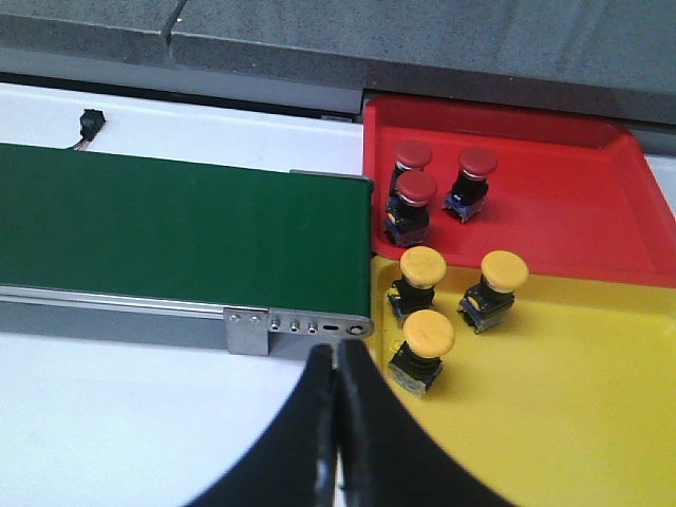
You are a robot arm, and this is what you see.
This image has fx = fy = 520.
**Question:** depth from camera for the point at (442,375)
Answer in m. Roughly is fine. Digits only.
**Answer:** 0.44

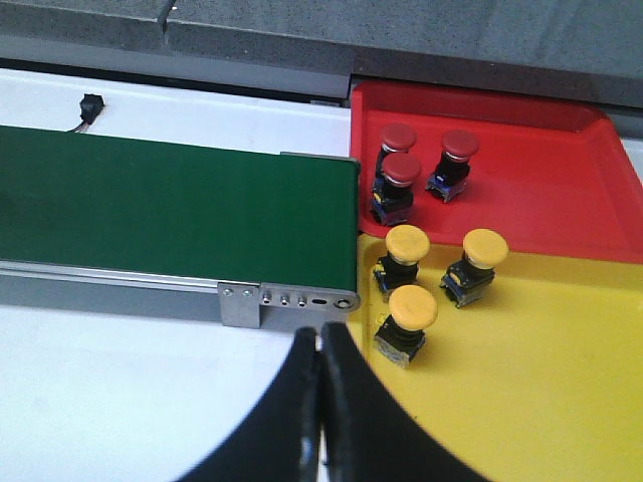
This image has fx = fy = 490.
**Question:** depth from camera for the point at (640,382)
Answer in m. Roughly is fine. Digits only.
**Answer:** 0.44

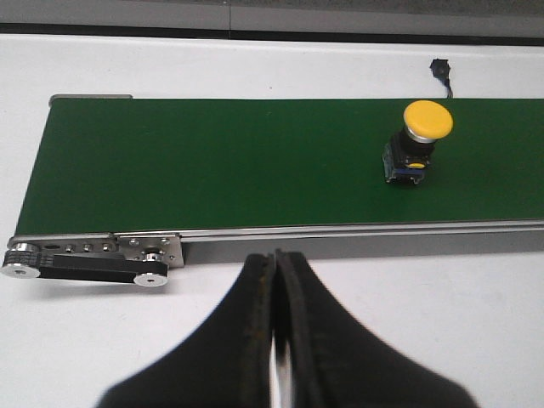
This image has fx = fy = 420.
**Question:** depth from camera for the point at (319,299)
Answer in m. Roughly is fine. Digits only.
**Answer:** 0.09

